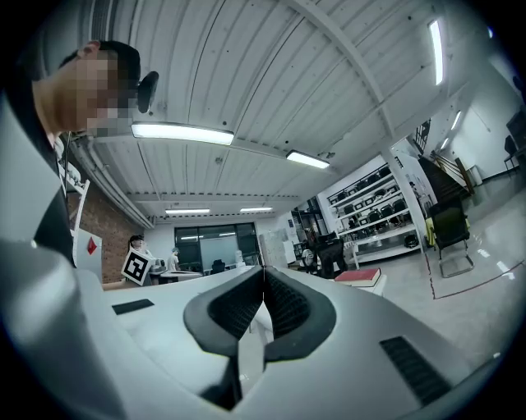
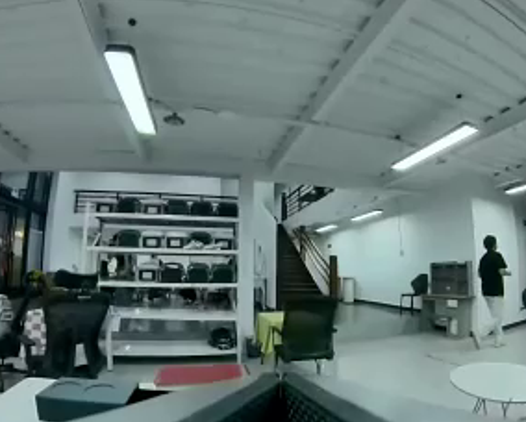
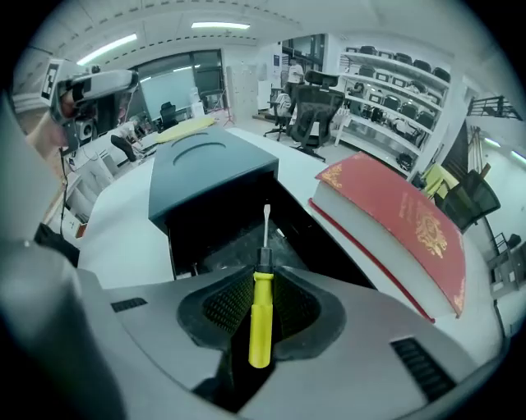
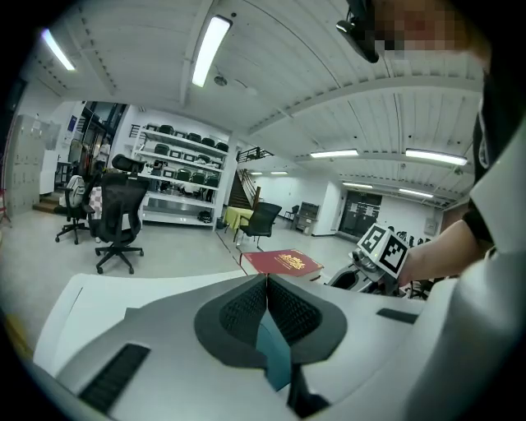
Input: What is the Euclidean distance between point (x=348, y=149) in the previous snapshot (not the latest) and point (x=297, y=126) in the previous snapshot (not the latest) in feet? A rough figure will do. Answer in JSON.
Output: {"answer_ft": 5}
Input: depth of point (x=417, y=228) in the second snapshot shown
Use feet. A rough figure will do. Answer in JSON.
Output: {"answer_ft": 17}
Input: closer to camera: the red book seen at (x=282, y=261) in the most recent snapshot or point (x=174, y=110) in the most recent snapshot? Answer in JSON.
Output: {"answer": "red book seen at (x=282, y=261) in the most recent snapshot"}
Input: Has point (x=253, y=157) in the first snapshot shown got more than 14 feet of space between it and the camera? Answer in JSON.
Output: {"answer": false}
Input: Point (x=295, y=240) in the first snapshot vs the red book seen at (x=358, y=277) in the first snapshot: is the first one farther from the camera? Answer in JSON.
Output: {"answer": true}
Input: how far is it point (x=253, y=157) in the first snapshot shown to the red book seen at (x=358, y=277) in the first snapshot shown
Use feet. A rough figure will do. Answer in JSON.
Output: {"answer_ft": 8}
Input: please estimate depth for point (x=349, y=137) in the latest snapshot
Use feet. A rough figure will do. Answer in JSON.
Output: {"answer_ft": 7}
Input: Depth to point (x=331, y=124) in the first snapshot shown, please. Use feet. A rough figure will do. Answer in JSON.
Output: {"answer_ft": 6}
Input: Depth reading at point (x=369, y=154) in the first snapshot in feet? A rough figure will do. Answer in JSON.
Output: {"answer_ft": 9}
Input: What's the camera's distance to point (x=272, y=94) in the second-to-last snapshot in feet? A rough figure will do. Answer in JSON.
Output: {"answer_ft": 12}
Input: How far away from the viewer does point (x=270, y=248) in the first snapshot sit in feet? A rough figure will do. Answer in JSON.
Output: {"answer_ft": 17}
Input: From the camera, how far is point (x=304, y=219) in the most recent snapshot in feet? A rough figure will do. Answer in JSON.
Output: {"answer_ft": 16}
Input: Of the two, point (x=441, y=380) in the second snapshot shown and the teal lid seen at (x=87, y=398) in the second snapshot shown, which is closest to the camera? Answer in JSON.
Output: {"answer": "teal lid seen at (x=87, y=398) in the second snapshot shown"}
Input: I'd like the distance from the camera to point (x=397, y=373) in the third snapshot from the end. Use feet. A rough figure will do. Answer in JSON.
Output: {"answer_ft": 9}
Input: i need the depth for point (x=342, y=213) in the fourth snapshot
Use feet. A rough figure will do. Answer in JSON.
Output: {"answer_ft": 19}
